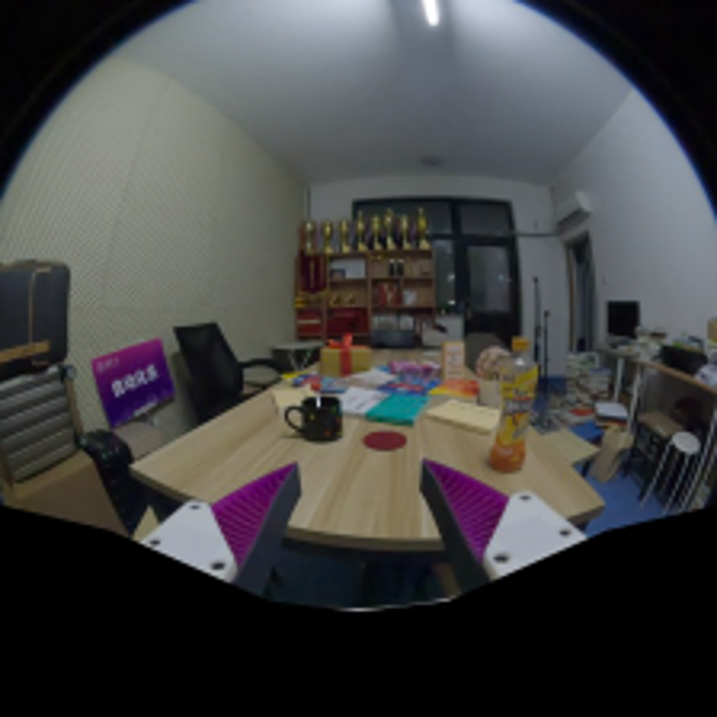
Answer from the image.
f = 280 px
Q1. Does the spot at column 539, row 542 appear closer to the camera than the spot at column 507, row 321 in this picture? Return a boolean.
A1. True

Q2. Does the spot at column 500, row 296 appear closer to the camera than the spot at column 353, row 459 in this picture? Return a boolean.
A2. False

Q3. Does the spot at column 417, row 312 appear closer to the camera than the spot at column 254, row 321 in this picture? Return a boolean.
A3. False

